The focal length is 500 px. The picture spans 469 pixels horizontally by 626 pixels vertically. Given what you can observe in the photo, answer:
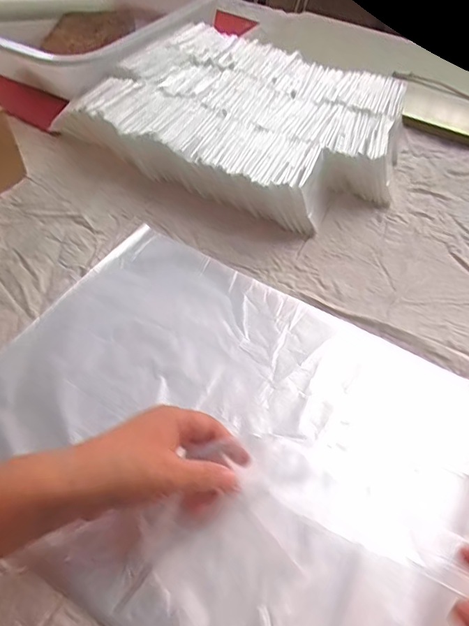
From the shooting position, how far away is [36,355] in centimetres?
43.1

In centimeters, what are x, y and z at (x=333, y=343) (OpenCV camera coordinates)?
(9.0, 2.7, 45.4)

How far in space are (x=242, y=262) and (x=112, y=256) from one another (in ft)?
0.430

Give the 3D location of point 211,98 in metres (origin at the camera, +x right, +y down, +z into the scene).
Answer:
(-0.027, -0.260, 0.608)

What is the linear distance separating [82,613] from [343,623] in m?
0.164

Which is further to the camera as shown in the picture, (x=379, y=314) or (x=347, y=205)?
(x=347, y=205)

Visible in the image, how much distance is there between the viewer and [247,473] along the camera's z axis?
0.363 metres

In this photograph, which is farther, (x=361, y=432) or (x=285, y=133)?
(x=285, y=133)

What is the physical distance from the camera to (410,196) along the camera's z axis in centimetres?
59.2

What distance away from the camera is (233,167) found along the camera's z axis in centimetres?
53.1

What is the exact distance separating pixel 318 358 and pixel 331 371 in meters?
0.017

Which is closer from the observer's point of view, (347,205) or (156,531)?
(156,531)

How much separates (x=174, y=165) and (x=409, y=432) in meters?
0.372

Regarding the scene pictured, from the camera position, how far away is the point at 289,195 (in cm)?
51.9

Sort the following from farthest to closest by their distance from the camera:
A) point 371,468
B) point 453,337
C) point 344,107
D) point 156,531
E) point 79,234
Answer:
1. point 344,107
2. point 79,234
3. point 453,337
4. point 371,468
5. point 156,531

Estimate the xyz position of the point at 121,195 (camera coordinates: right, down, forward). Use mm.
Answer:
(-128, -132, 569)

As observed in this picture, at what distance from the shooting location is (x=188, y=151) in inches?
21.42

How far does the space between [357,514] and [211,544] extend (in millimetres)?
105

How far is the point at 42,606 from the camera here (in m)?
0.323

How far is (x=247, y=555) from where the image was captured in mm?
338

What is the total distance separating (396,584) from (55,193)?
1.668 ft

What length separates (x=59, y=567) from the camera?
33.3 centimetres

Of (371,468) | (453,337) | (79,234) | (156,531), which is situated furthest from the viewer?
(79,234)
